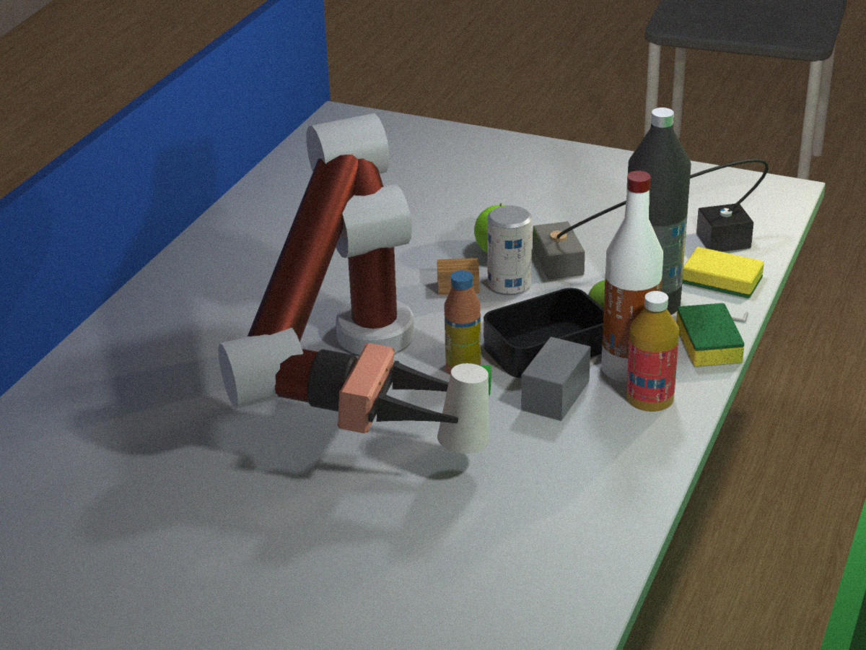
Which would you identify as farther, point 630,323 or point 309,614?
point 630,323

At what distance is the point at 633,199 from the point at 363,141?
0.386 m

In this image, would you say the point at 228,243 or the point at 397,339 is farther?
the point at 228,243

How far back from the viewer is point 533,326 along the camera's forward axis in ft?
7.415

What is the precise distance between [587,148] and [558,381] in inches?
31.54

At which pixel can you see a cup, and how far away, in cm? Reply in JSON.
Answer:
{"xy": [467, 409], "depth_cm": 191.5}

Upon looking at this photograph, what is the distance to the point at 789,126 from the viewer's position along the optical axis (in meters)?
4.263

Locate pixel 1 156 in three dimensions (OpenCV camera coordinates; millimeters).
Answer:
(-1178, -460, 4230)

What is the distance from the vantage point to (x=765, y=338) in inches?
133.84

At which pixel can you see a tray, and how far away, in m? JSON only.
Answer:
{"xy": [539, 323], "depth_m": 2.263}

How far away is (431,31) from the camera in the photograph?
488.6 cm

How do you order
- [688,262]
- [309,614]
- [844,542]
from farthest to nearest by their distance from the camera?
1. [844,542]
2. [688,262]
3. [309,614]

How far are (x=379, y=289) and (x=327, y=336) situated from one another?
0.431 ft

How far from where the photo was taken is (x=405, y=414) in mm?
1920

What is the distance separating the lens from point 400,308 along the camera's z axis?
2249 mm

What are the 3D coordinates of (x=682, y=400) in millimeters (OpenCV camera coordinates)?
(339, 102, 2103)

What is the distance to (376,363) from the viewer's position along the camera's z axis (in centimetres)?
196.4

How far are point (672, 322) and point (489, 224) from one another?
373mm

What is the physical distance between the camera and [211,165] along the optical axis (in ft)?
8.423
